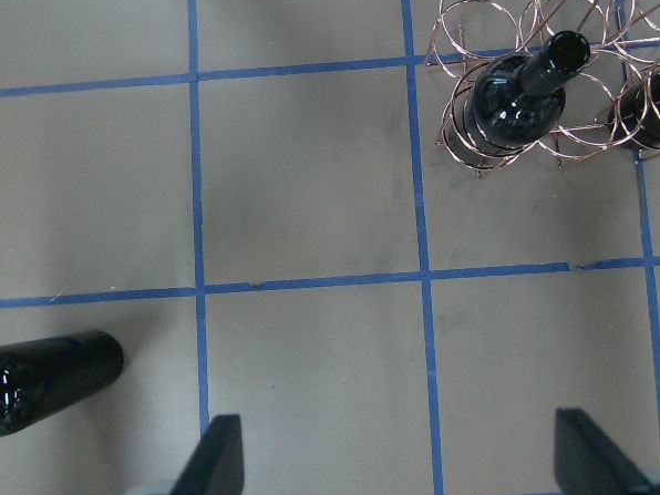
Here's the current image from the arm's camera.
Prompt: Relative to my fingertips, how far to the side is the bottle seen at (x=48, y=374)? (Unit: mm) Reply in plain English.
Response: To line the gripper up with the bottle seen at (x=48, y=374), it needs to move 271 mm left.

Prompt: What's the along-axis gap between the gripper tips and the bottle seen at (x=48, y=374)? (Unit: mm) Reply in plain English.
Response: The approach depth from the fingertips to the bottle seen at (x=48, y=374) is about 260 mm.

